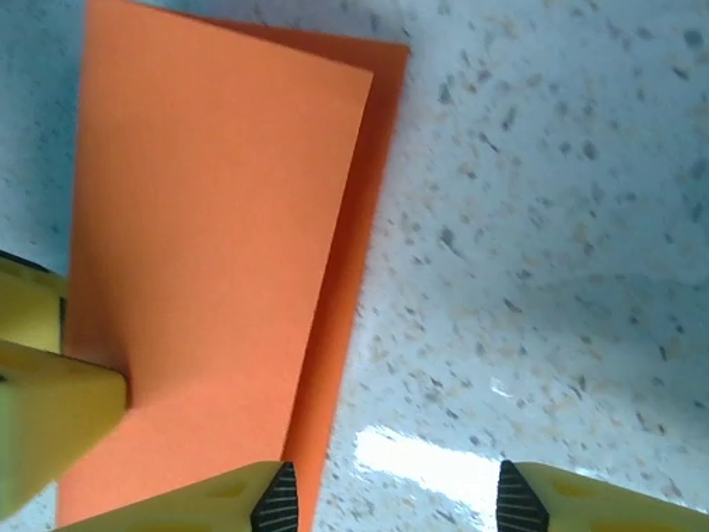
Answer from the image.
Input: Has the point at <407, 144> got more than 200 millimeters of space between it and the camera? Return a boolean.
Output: false
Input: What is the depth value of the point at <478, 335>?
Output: about 122 millimeters
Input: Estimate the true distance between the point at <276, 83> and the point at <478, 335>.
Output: about 71 millimeters
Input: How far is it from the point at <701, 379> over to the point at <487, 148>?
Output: about 61 millimeters
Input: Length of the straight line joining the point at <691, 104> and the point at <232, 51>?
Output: about 94 millimeters
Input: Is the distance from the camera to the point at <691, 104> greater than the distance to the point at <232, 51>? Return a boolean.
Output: false
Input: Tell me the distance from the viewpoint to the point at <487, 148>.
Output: about 116 millimeters
